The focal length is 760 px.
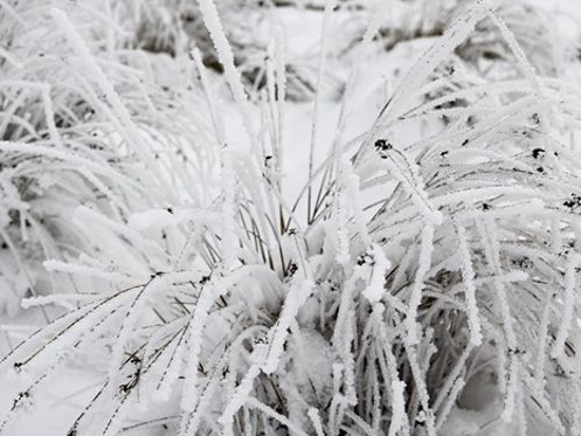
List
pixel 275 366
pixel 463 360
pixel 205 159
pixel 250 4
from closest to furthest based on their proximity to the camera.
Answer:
1. pixel 275 366
2. pixel 463 360
3. pixel 205 159
4. pixel 250 4

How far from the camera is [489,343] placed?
1122 millimetres

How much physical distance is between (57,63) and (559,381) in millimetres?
1140

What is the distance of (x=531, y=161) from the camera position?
3.71 feet

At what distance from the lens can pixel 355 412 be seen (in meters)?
1.08

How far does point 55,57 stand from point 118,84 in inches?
16.5

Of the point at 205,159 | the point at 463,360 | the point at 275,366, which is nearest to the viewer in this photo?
the point at 275,366

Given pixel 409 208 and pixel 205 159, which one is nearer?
pixel 409 208

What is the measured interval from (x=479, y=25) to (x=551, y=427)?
209 centimetres

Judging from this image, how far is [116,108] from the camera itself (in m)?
1.09

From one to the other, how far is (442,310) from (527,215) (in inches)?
9.0

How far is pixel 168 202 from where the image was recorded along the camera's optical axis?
1.26 meters

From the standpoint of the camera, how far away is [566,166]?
3.87 ft

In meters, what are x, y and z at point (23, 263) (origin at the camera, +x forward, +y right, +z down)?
(1.63, -0.56, 0.10)

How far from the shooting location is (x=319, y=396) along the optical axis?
1.06 metres

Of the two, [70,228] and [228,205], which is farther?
[70,228]

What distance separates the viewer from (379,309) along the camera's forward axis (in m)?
0.94

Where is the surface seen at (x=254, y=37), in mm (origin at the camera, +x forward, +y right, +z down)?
(3579, -170, -854)

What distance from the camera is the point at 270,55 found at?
111cm

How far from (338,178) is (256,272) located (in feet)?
0.64

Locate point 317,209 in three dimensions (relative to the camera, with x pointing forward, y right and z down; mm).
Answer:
(1196, 43, -14)

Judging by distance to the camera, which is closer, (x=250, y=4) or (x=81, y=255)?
(x=81, y=255)

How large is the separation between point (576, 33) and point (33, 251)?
372cm
